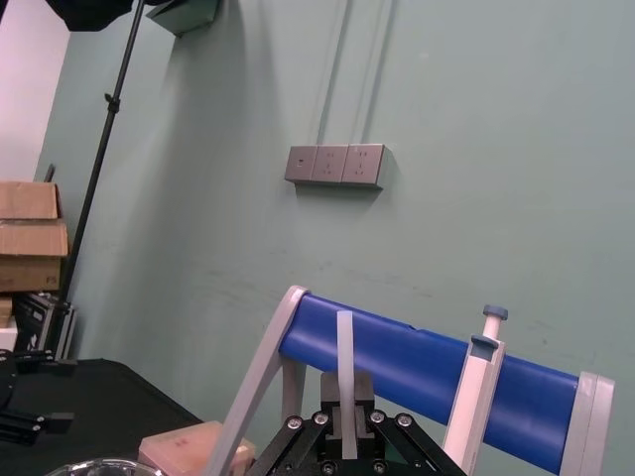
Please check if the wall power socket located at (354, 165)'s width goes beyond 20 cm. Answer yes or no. no
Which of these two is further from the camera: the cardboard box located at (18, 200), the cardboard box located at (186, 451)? cardboard box located at (18, 200)
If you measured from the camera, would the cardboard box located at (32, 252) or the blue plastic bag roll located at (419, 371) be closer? blue plastic bag roll
